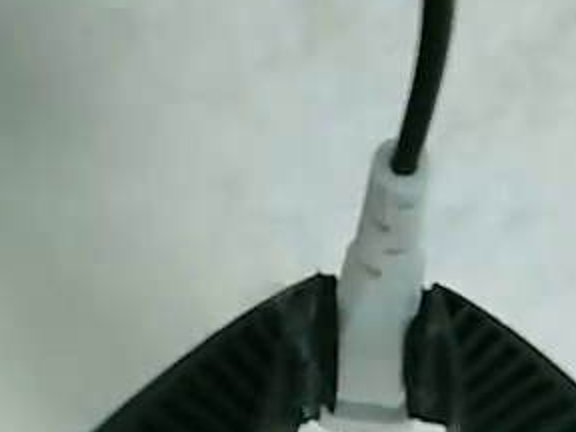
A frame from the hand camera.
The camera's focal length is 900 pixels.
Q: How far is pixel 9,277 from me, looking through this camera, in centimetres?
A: 23.9
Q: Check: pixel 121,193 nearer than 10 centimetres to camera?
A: nope
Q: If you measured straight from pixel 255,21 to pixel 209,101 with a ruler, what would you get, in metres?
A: 0.022
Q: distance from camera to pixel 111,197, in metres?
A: 0.227
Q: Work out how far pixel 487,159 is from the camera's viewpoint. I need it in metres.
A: 0.214
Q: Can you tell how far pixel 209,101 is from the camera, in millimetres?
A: 214
